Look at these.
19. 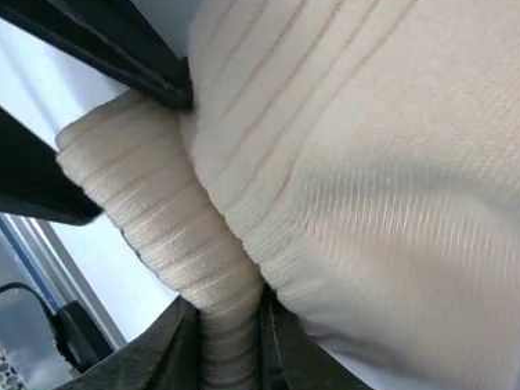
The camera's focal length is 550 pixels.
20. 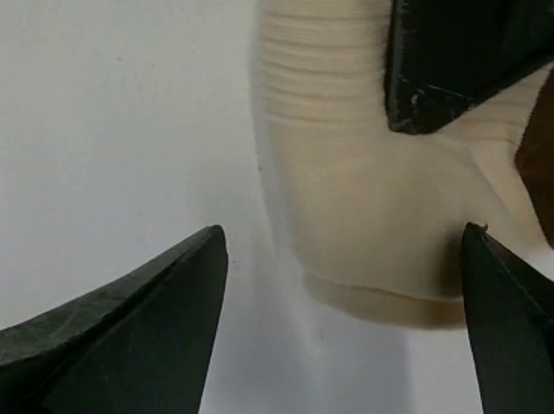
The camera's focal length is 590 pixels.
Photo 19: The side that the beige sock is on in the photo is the right.
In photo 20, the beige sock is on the right.
